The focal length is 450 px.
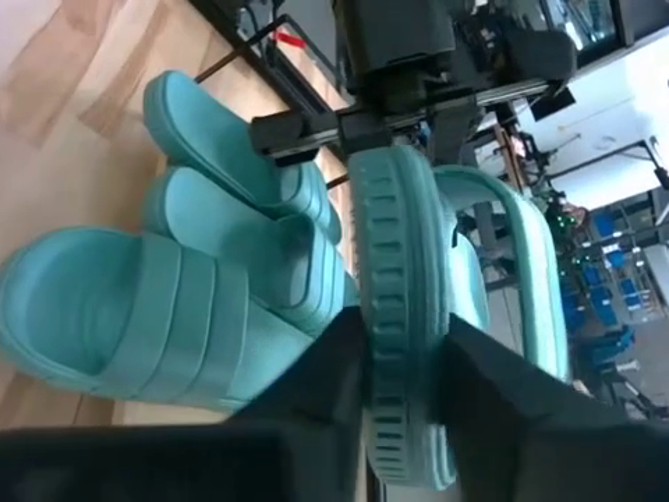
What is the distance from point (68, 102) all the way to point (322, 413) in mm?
417

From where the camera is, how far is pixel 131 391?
0.885 feet

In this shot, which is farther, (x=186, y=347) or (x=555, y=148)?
(x=555, y=148)

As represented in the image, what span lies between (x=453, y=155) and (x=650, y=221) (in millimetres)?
5178

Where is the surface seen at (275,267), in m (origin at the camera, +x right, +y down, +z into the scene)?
(-0.054, 0.015, 0.424)

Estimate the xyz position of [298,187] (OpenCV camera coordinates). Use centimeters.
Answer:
(-3.4, -6.1, 44.3)

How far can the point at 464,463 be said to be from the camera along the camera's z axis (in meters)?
0.081

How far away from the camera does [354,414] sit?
0.274 feet

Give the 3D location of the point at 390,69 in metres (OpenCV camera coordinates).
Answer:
(0.031, -0.098, 0.242)

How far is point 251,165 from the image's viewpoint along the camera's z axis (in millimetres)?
446

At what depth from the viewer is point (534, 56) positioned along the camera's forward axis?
0.237 metres

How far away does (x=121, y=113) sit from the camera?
43.1cm

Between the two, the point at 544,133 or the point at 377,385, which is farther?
the point at 544,133

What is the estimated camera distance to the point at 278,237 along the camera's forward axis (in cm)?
44.4

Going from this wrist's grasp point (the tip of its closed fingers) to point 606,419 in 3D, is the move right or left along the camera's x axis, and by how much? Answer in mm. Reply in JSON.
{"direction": "right", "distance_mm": 17}

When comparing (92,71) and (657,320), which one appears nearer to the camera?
(92,71)

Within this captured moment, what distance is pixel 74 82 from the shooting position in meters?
0.399

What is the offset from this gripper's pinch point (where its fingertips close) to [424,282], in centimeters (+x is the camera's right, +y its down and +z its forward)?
(0.1, -1.1, -1.4)

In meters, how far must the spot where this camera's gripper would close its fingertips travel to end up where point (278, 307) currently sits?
0.297

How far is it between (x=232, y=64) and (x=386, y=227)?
1.951 ft

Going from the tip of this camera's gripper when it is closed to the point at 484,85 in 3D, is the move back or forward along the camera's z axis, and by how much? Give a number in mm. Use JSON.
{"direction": "forward", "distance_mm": 139}

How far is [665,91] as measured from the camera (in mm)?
4340

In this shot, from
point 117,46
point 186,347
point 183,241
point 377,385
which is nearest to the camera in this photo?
point 377,385

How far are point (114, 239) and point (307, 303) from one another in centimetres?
16.2

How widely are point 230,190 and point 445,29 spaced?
0.244m

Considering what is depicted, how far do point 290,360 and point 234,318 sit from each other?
0.103m

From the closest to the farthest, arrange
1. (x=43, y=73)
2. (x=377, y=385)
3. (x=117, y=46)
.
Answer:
(x=377, y=385) < (x=43, y=73) < (x=117, y=46)
